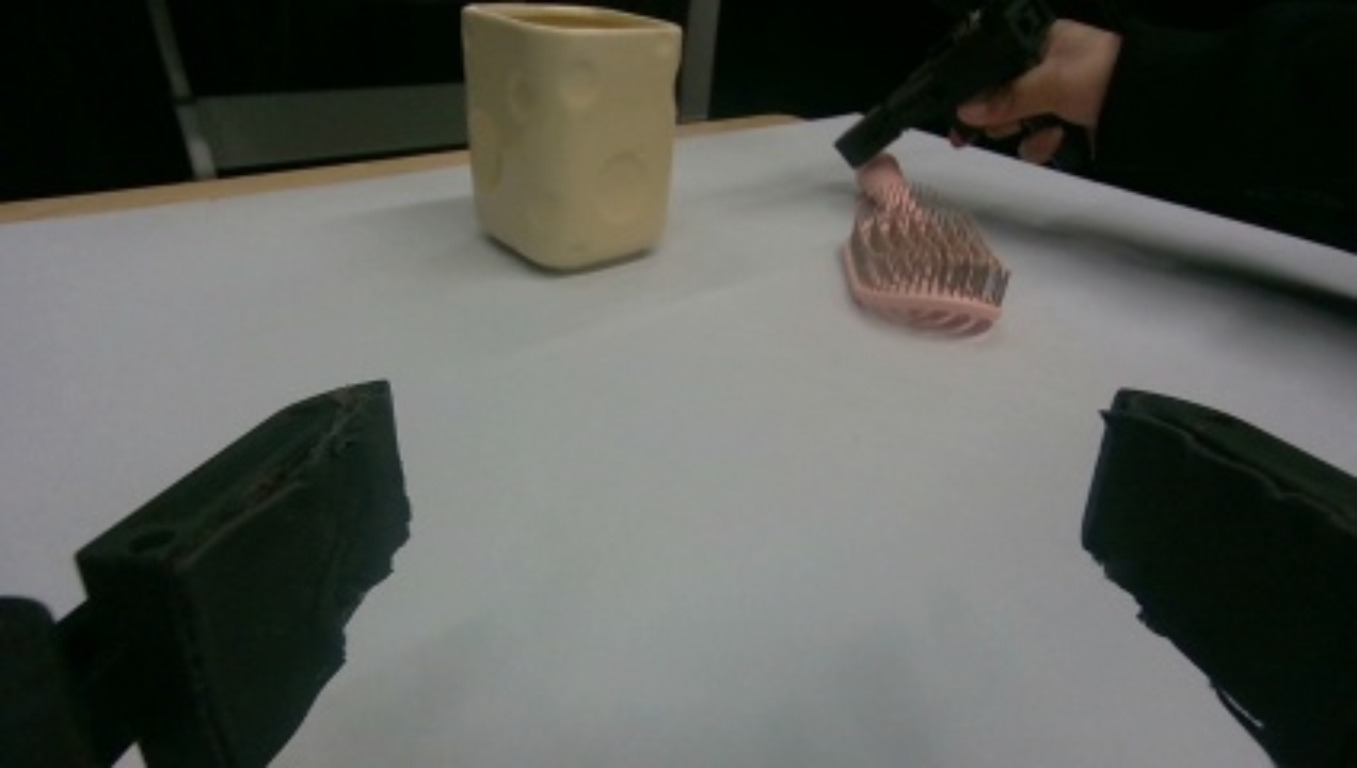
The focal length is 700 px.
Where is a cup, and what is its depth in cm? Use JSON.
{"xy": [571, 65], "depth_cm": 28.6}
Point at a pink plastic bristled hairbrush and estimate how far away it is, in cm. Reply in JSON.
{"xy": [926, 273], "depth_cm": 33.4}
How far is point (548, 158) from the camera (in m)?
0.305
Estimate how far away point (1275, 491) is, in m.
0.067
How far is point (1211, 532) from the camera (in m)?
0.074
